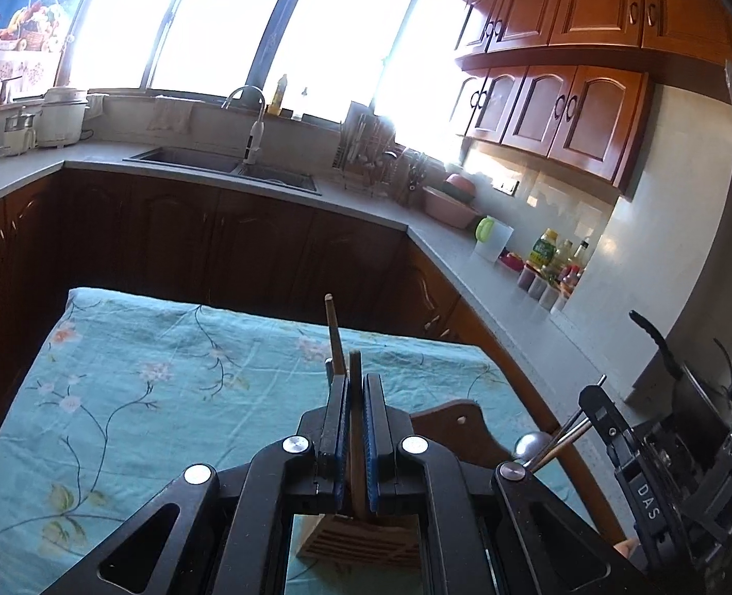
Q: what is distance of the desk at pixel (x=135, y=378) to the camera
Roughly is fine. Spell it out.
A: thirty centimetres
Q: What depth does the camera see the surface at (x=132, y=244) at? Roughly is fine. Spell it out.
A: ninety-seven centimetres
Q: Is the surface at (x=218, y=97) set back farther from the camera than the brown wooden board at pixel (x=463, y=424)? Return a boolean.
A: true
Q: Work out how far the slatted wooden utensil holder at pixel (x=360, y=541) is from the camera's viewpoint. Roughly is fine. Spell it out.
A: seventeen centimetres
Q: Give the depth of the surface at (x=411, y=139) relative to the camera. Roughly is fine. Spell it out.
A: one hundred seventy-one centimetres
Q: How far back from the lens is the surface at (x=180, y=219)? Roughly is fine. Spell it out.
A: ninety-eight centimetres
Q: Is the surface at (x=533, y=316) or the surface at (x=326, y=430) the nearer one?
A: the surface at (x=326, y=430)
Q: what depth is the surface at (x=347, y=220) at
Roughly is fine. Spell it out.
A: one hundred fifteen centimetres
